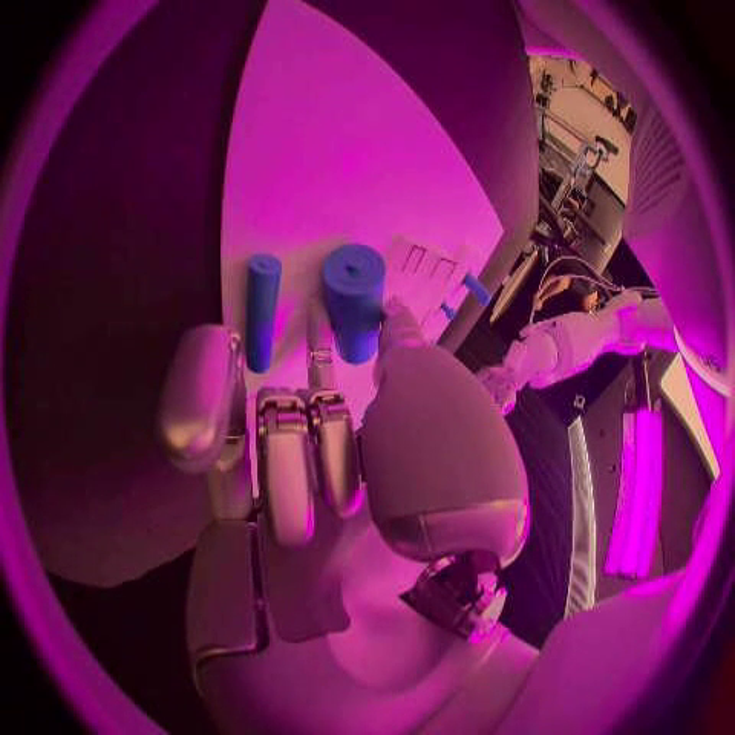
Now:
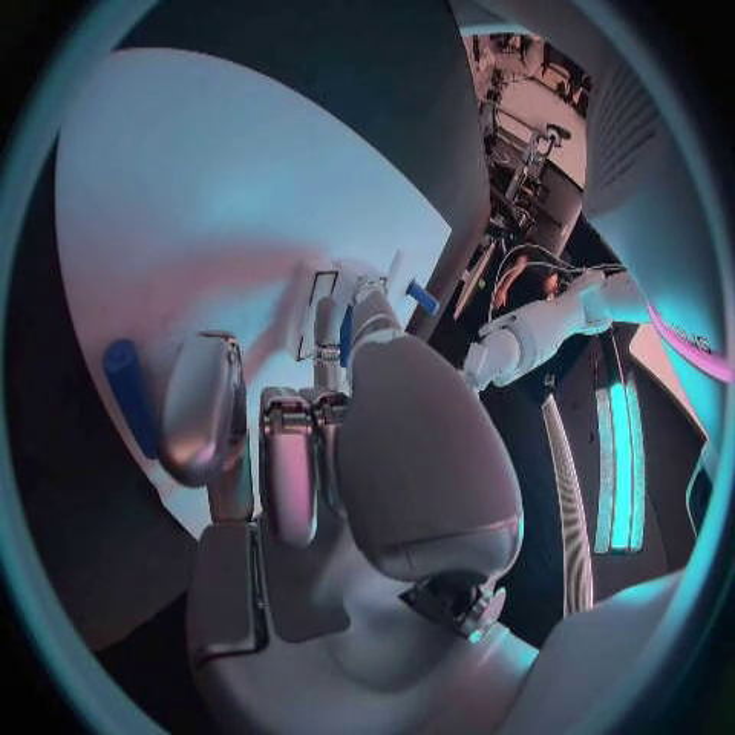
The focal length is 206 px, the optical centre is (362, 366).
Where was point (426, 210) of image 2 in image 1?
[487, 206]
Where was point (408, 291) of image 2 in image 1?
[464, 281]
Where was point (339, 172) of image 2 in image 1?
[435, 160]
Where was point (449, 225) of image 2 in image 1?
[502, 223]
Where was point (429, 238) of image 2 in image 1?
[484, 232]
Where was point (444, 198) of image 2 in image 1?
[502, 198]
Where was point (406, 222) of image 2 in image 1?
[472, 214]
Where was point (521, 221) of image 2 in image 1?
[566, 232]
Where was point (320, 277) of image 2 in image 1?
[414, 242]
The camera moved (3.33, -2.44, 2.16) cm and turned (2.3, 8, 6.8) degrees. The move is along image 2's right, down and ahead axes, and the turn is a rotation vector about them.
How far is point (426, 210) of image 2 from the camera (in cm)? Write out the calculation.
Same point in image 1: (487, 206)
Lens distortion: too large to triangulate
Depth by eye ≈ 19.2 cm
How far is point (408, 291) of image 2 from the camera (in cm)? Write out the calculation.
Same point in image 1: (464, 281)
Lens distortion: too large to triangulate
Depth by eye ≈ 25.2 cm
